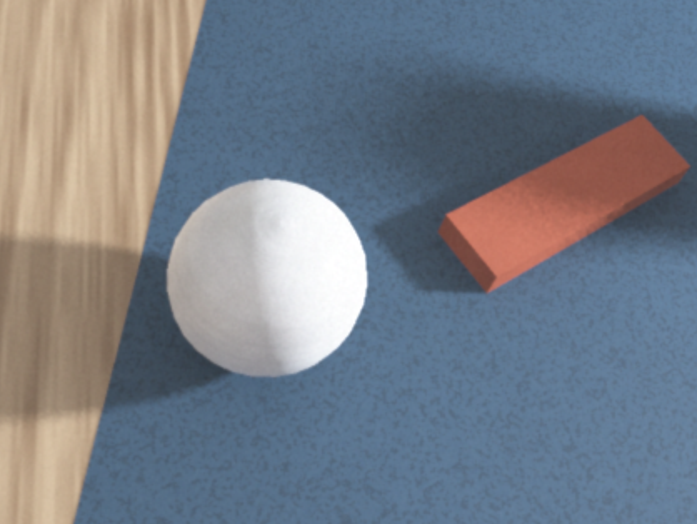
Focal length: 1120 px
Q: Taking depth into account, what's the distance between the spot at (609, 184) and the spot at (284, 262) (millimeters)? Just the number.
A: 180
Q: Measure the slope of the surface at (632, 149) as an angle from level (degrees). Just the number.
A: 0
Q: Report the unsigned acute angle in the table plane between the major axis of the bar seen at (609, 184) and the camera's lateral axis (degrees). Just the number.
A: 36
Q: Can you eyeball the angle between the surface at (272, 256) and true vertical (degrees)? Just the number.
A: 68
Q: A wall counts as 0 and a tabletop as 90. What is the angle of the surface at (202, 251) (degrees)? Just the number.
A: 40
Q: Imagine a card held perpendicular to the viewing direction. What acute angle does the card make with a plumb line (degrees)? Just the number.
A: 56
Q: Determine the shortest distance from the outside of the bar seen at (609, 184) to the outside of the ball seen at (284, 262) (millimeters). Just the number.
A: 58
